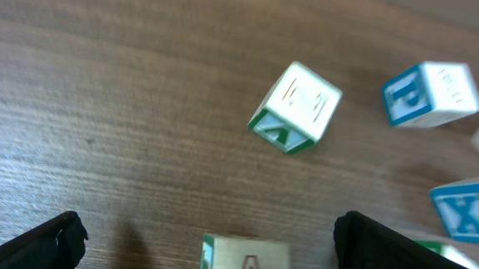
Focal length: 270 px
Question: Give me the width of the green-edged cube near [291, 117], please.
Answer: 1.3 inches

